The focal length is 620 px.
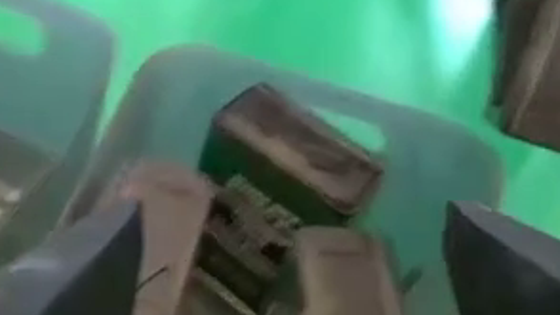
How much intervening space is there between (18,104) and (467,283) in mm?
226

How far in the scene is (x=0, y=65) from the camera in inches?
10.07

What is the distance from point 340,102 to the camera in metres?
0.233

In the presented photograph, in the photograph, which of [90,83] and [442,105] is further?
[442,105]

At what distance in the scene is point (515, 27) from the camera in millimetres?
239

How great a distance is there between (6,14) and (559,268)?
0.236 metres

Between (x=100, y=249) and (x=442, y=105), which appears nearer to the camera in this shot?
(x=100, y=249)

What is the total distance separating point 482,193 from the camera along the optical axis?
234 mm

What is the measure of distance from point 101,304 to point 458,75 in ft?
1.190

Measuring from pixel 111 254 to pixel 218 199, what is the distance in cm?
12.8

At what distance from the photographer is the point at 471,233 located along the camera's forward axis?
97 millimetres

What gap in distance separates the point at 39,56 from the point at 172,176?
0.105 m

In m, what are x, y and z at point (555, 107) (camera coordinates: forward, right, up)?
(0.228, 0.097, 0.018)

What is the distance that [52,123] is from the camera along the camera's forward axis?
26.6 cm

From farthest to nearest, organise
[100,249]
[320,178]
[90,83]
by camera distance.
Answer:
[90,83] > [320,178] > [100,249]

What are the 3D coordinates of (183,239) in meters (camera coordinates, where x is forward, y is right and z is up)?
(0.169, -0.027, -0.022)

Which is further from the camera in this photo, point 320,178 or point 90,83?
point 90,83

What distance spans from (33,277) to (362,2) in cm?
40.5

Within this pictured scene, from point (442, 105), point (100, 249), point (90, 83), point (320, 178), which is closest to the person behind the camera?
point (100, 249)

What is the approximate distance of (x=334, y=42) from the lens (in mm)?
405

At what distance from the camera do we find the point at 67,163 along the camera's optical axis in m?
0.271

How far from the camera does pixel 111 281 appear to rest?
91 millimetres

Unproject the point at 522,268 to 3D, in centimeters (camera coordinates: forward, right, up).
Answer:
(8.3, 3.1, -1.4)
